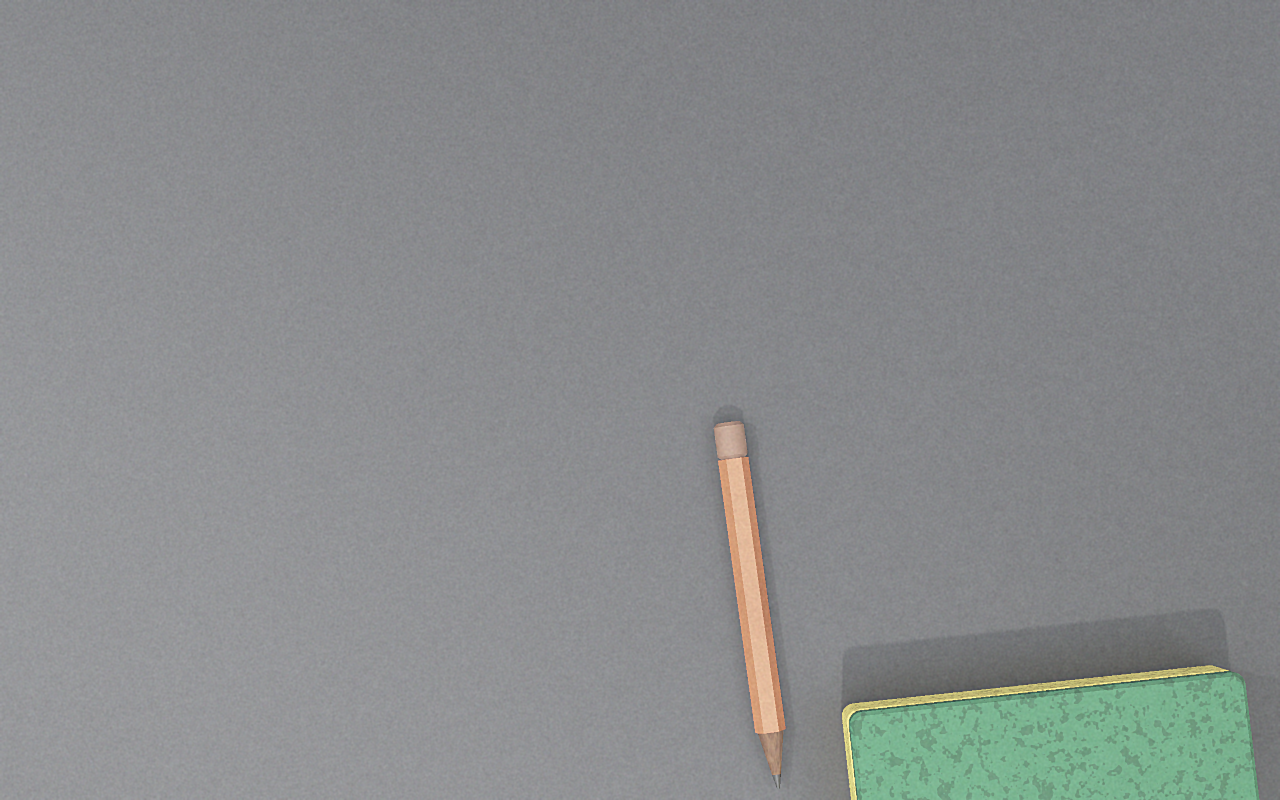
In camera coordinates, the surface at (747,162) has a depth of 557 mm.
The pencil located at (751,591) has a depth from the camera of 543 mm.
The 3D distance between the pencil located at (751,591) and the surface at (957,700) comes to 61 mm.
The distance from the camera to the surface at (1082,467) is 552 mm.
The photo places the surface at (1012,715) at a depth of 525 mm.
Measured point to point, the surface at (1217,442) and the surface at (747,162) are 149 mm apart.
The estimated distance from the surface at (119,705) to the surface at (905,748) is 211 mm.
